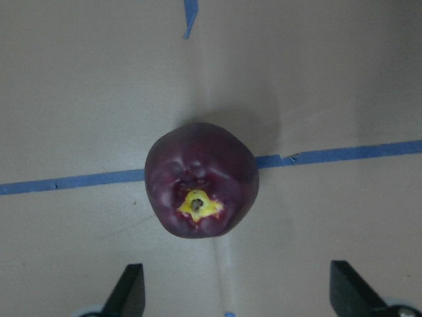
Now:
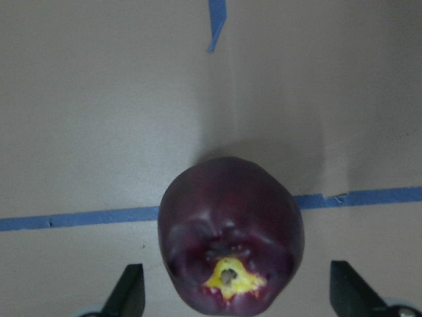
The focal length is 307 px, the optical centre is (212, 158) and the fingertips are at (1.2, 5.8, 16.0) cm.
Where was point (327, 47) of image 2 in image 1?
[278, 34]
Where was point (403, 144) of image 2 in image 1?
[342, 112]
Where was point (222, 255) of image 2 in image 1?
[191, 187]
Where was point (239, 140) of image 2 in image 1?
[211, 112]
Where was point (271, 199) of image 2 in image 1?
[229, 149]
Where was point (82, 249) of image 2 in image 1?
[83, 207]
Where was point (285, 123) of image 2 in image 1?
[248, 96]
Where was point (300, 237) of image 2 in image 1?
[253, 178]
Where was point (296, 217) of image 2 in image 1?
[251, 165]
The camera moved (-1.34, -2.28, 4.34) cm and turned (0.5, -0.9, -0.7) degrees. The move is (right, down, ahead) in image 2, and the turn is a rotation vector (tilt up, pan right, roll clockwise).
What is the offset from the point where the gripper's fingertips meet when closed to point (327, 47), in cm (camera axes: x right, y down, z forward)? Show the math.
Same point in image 1: (278, 34)
Lens distortion: small
Without the rotation = (278, 34) rotated by (-0.5, 0.9, 0.7) degrees = (284, 38)
Disparity in x = 284 − 327 = -43 px
Pixels from centre = 284 − 212 = 72 px
Depth = (focal length × move right − pixels from centre × move ahead) / disparity = (307 × (-1.34) − 72 × 4.34) / (-43) = (-411.38 − 312.48) / (-43) = -723.86 / (-43) = 16.8 cm
Right of the camera = (x − centre x) × depth / focal length = (327 − 212) × 16.8 / 307 = 6.3 cm
Down from the camera = (y − centre y) × depth / focal length = (47 − 158) × 16.8 / 307 = -6.1 cm
From the fingertips = (right, down, depth) − fingertips = (6.3, -6.1, 16.8) − (1.2, 5.8, 16.0) = (5.1, -11.9, 0.8) cm
Would closing now pinch that exact spot? no
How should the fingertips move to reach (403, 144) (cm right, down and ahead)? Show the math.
Same point in image 1: (342, 112)
Lens distortion: small
Without the rotation = (342, 112) rotated by (-0.5, 0.9, 0.7) degrees = (348, 116)
Disparity in x = 348 − 403 = -55 px
Pixels from centre = 348 − 212 = 136 px
Depth = (focal length × move right − pixels from centre × move ahead) / disparity = (307 × (-1.34) − 136 × 4.34) / (-55) = (-411.38 − 590.24) / (-55) = -1001.62 / (-55) = 18.2 cm
Right of the camera = (x − centre x) × depth / focal length = (403 − 212) × 18.2 / 307 = 11.3 cm
Down from the camera = (y − centre y) × depth / focal length = (144 − 158) × 18.2 / 307 = -0.8 cm
From the fingertips = (right, down, depth) − fingertips = (11.3, -0.8, 18.2) − (1.2, 5.8, 16.0) = (10.1, -6.6, 2.2) cm
Would closing now pinch that exact spot? no
